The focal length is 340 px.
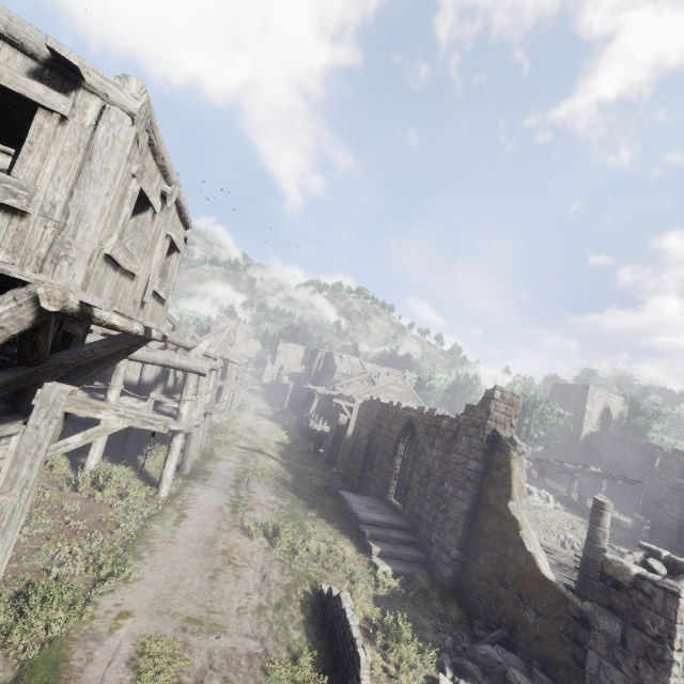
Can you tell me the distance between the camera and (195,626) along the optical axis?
688 centimetres

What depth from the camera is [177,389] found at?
1998cm

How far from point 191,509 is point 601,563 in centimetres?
1116

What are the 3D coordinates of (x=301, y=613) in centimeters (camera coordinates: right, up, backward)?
(-96, -649, -816)

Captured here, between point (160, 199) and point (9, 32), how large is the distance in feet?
8.50

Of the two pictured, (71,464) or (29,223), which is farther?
(71,464)

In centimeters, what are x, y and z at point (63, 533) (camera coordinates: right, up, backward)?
(-696, -479, -855)

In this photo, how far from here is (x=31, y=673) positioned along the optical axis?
5309 millimetres

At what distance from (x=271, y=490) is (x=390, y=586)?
6.53 metres

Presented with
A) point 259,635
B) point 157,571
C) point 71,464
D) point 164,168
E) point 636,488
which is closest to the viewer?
point 164,168

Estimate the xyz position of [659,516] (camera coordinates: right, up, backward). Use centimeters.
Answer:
(2048, -1126, -2203)

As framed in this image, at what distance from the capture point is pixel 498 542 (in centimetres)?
1012

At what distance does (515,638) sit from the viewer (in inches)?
348

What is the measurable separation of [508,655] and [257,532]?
23.9 ft

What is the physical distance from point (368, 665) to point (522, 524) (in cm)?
586

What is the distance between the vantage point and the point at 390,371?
75188 mm

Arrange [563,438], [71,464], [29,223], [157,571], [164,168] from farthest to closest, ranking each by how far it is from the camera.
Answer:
[563,438] → [71,464] → [157,571] → [164,168] → [29,223]

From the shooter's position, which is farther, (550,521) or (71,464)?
(550,521)

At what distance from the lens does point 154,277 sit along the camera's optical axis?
695cm

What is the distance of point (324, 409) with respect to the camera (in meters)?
37.9

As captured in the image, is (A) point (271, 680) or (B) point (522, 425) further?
(B) point (522, 425)

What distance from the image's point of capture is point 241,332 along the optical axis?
183 ft

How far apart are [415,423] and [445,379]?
2839 cm
